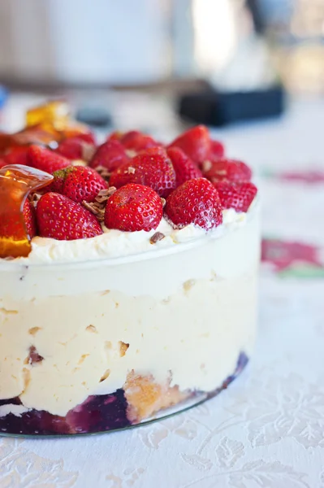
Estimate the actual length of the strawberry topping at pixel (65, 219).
3.8 cm
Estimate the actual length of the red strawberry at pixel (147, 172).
3.7 cm
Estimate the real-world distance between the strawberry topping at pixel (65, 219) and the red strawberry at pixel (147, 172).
7.3 cm
